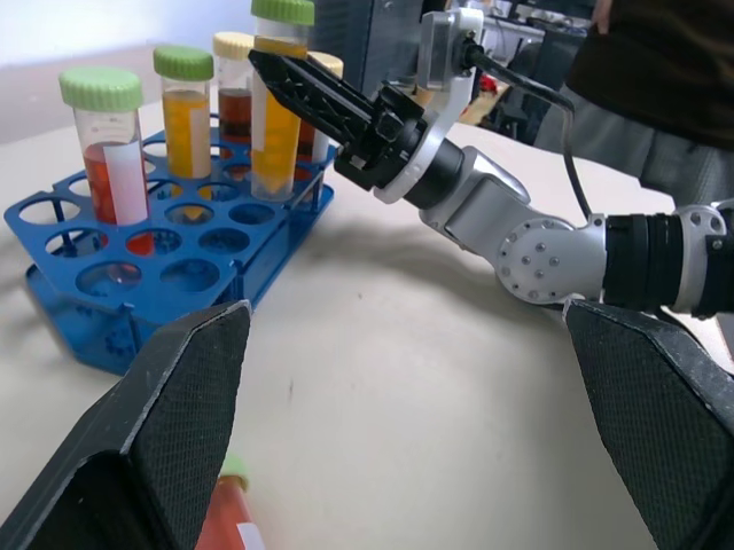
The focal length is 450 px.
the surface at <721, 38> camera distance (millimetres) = 847
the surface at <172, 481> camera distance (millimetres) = 64
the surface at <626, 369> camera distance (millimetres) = 77
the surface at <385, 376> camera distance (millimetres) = 245
